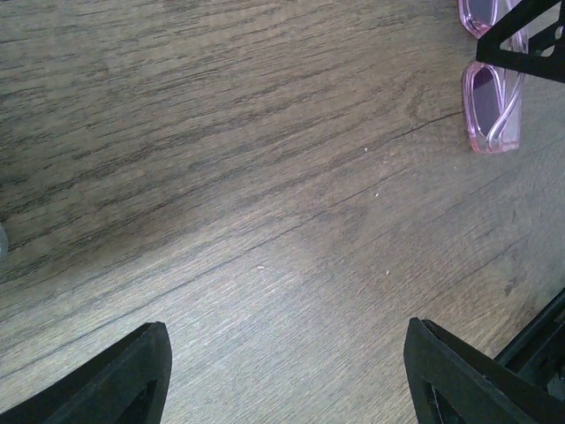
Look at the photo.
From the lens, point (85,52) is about 13 cm away.
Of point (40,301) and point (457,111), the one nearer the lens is point (40,301).
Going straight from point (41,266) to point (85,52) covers 8 cm.
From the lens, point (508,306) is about 28 cm away.
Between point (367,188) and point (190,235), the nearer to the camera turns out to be point (190,235).
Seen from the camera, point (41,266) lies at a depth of 13 cm.
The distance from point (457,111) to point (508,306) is 17 cm.
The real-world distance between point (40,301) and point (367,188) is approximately 17 cm.
